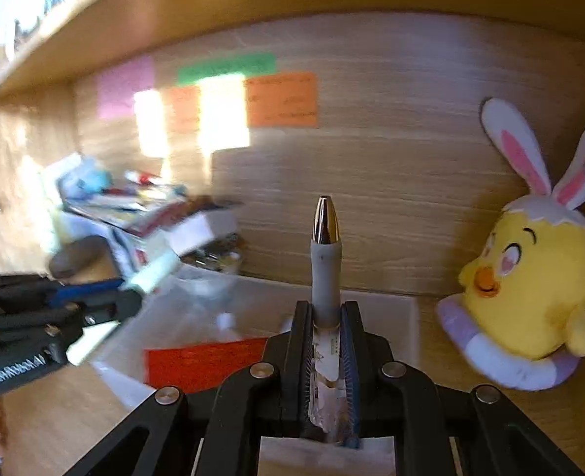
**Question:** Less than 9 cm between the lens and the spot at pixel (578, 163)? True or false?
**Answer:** false

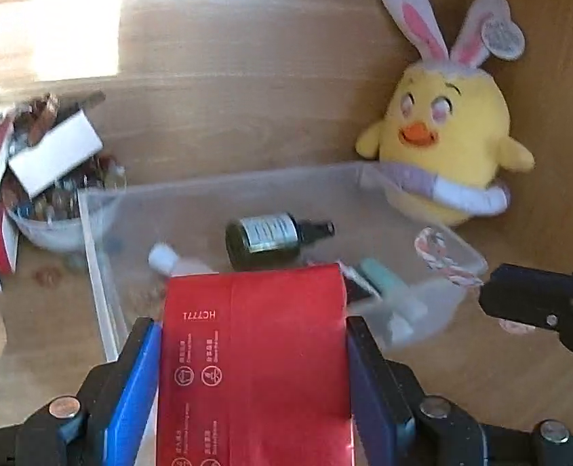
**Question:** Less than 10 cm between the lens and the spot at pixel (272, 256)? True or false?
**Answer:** false

